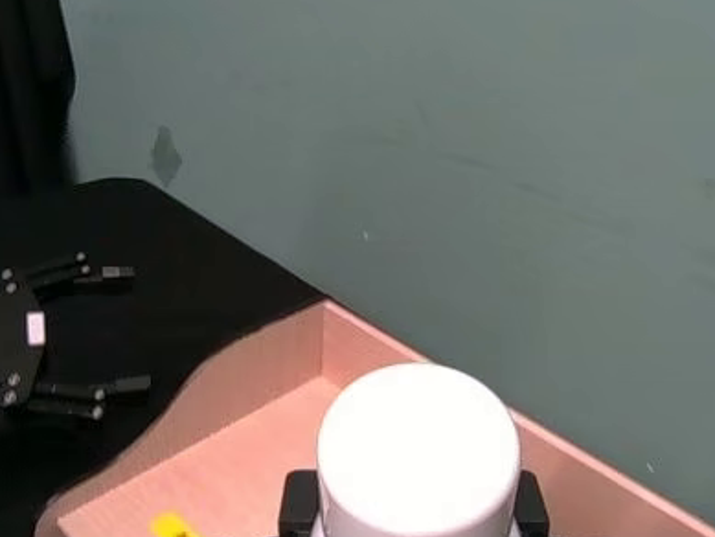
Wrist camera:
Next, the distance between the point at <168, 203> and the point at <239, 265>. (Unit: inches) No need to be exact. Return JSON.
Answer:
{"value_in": 7}
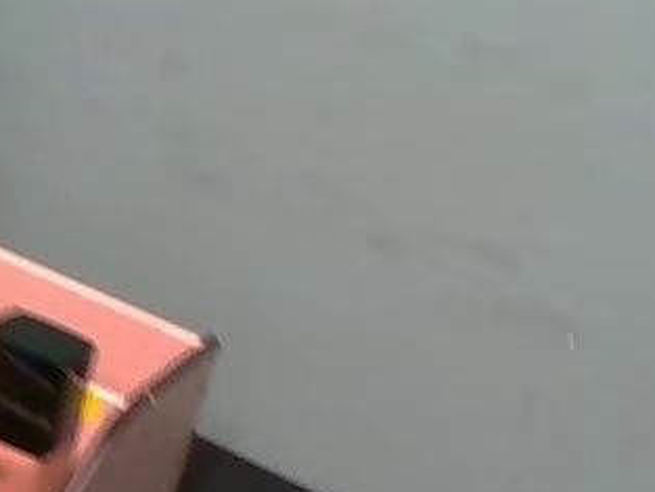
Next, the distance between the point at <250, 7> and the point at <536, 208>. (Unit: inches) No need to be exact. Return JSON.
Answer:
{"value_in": 8}
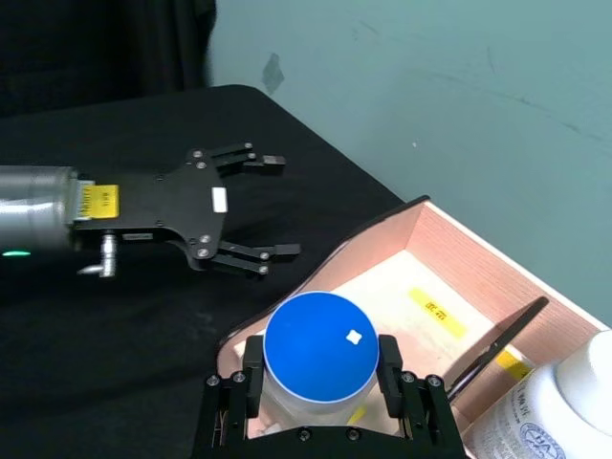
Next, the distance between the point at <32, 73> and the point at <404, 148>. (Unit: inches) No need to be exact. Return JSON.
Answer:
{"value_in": 29}
